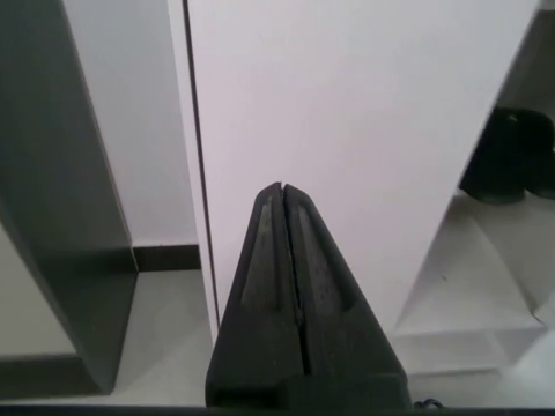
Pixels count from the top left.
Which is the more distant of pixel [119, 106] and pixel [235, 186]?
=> Pixel [119, 106]
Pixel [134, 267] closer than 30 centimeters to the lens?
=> No
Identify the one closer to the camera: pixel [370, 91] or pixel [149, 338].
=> Pixel [370, 91]
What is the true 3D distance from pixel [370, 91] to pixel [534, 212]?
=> ~44.4 centimeters
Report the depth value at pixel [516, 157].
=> ~53.1 centimeters
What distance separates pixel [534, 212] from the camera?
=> ~62.1 centimeters
